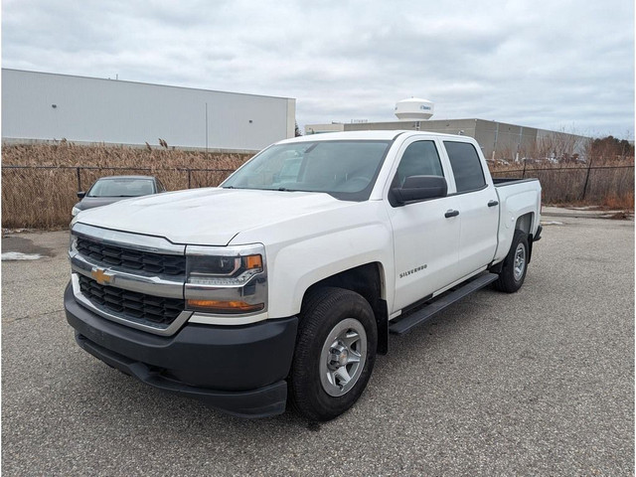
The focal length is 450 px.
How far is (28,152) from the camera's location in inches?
731

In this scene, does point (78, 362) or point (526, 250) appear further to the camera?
point (526, 250)

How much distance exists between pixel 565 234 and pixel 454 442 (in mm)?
10268

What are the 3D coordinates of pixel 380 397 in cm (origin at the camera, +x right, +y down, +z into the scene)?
(46, 117, 334)

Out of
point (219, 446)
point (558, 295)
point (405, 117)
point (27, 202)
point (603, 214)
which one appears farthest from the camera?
point (405, 117)

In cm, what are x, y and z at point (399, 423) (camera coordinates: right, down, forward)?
(54, 123, 301)

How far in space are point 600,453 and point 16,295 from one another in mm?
6383

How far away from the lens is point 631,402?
3293 mm

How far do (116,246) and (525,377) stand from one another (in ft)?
10.6

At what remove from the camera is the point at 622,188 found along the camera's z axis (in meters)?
19.1

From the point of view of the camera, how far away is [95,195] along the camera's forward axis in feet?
32.0

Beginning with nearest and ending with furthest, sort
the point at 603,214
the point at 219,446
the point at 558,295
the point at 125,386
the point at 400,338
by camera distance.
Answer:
the point at 219,446
the point at 125,386
the point at 400,338
the point at 558,295
the point at 603,214

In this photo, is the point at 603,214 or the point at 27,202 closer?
the point at 27,202

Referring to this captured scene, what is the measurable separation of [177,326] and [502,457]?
6.66 ft

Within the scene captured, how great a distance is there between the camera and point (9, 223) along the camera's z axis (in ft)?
39.3

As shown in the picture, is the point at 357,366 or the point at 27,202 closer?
the point at 357,366

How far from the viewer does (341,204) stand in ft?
10.5

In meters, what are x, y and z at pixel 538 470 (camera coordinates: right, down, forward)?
(1.24, 1.31, 2.55)

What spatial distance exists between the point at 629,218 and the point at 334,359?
52.1 ft

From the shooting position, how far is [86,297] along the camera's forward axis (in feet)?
10.3

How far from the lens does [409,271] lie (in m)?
3.62

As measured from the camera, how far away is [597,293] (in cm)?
609

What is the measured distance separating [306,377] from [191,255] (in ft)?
3.29
